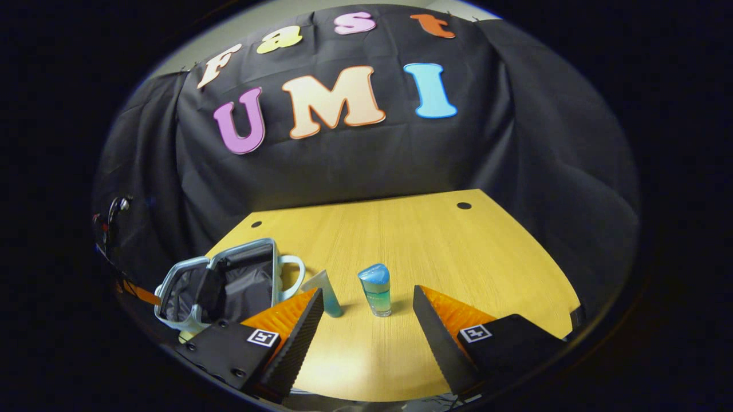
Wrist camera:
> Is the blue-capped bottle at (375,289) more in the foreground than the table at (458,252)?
yes
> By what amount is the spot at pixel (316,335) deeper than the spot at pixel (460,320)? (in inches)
The range offset of the spot at pixel (316,335) beyond the spot at pixel (460,320) is 7.2 in.
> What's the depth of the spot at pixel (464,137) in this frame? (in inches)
The spot at pixel (464,137) appears at a camera distance of 24.6 in.
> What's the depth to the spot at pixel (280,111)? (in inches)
The camera sees the spot at pixel (280,111) at a depth of 22.5 in.
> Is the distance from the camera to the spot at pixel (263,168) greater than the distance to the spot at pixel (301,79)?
yes
